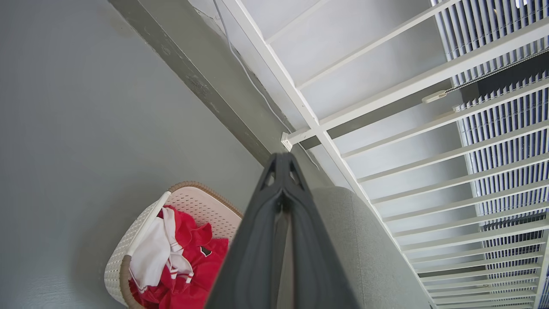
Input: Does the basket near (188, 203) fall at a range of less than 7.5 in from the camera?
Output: no
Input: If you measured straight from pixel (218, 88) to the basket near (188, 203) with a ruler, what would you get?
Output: 15.9 in
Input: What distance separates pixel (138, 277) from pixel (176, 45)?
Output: 23.6 in
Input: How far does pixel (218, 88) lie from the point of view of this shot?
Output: 27.9 in
